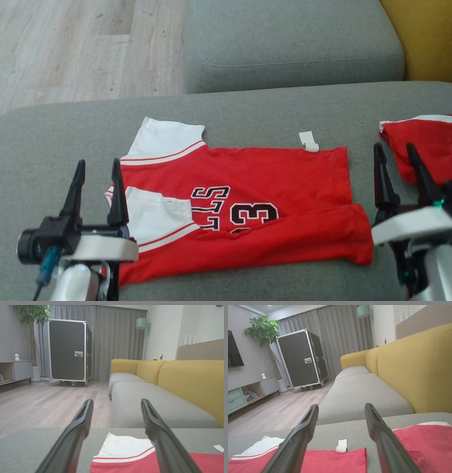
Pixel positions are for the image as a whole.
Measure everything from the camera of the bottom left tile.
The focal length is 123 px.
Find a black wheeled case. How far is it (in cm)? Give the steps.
Location: (69, 350)
Opposite edges: (68, 381), (69, 319)
Size in pixels = sqrt((69 - 68)^2 + (381 - 319)^2) = 62 px
Actual size ≈ 117.4 cm
Depth = focal length * actual size / size in pixels = 123 * 117.4 / 62 = 232.9 cm
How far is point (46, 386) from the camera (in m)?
2.477
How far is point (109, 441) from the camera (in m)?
0.362
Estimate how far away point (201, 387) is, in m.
0.885
